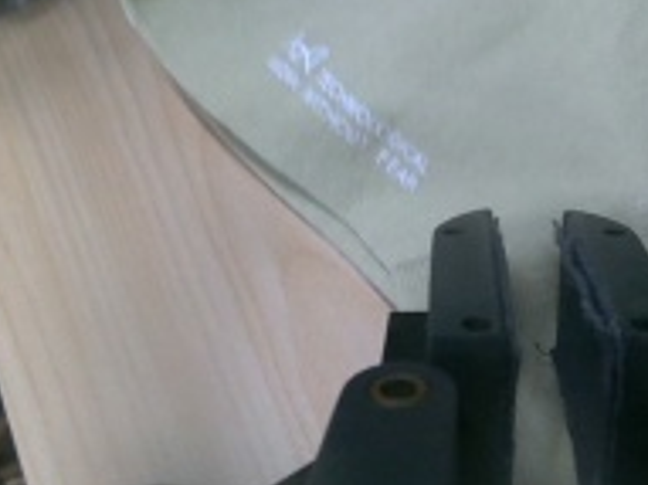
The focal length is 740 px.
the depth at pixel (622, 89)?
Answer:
10.2 cm
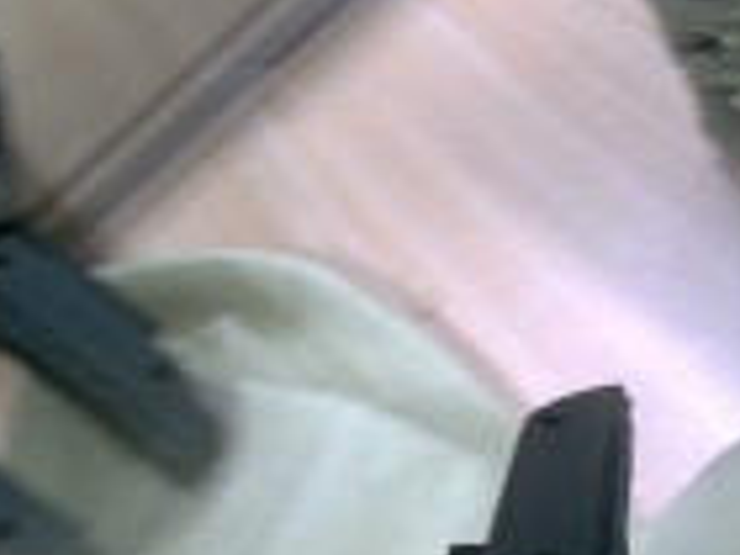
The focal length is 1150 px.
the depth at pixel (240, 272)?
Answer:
20.7 cm
